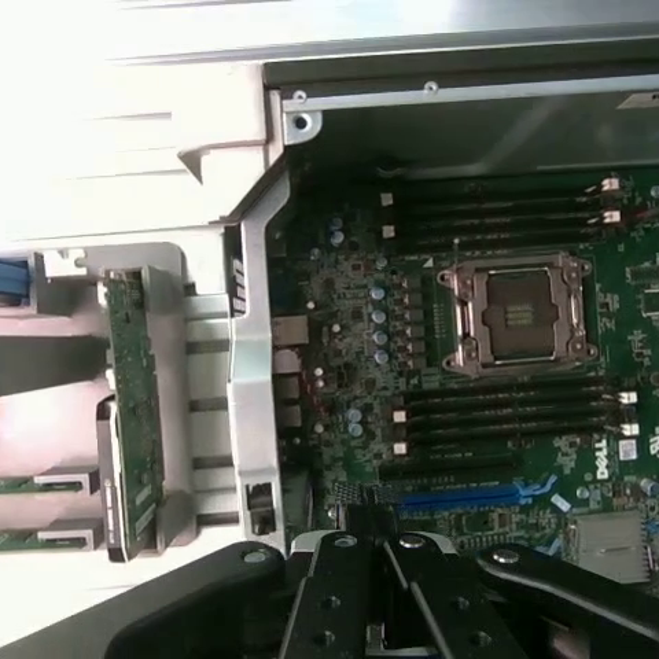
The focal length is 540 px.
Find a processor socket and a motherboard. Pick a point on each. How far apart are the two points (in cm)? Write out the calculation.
Processor socket: at (516, 305), depth ≈ 35.5 cm
Motherboard: at (504, 349), depth ≈ 35.5 cm
Difference across the image ≈ 3.0 cm
Depth difference = 35.5 - 35.5 = 0.0 cm
Straight-line distance = √(difference across the image² + depth difference²) = √(3.0² + 0.0²) = 3.0 cm
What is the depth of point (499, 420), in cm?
35.6
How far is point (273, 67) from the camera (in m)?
0.201
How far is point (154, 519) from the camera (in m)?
0.333
